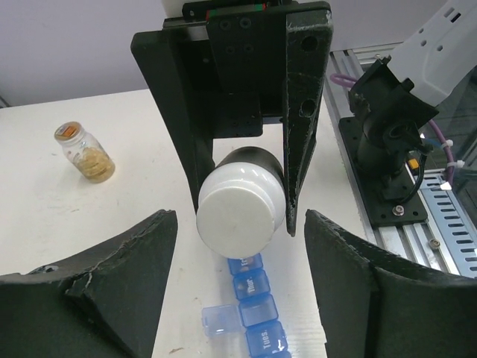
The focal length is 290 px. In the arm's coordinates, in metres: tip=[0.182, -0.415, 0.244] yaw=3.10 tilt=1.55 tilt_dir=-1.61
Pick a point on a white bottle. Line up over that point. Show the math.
White bottle: at (242, 203)
Where the gripper would land: (238, 217)
Error right in the picture: about 0.004 m
Error up in the picture: about 0.000 m
Picture right, in the arm's axes = (cos(yaw), sin(yaw)) = (cos(3.10), sin(3.10)) = (-0.999, 0.042)
Picture up, in the arm's axes = (-sin(yaw), cos(yaw)) = (-0.042, -0.999)
Move = error right * picture right + error up * picture up = 0.004 * (-0.999, 0.042) + 0.000 * (-0.042, -0.999) = (-0.004, 0.000) m
Goal = tip + move = (0.182, -0.415) + (-0.004, 0.000) = (0.178, -0.415) m
Length of the move = sqrt((-0.004)^2 + 0.000^2) = 0.004 m
Already lined up (within 0.02 m)? 0.004 < 0.02, so yes
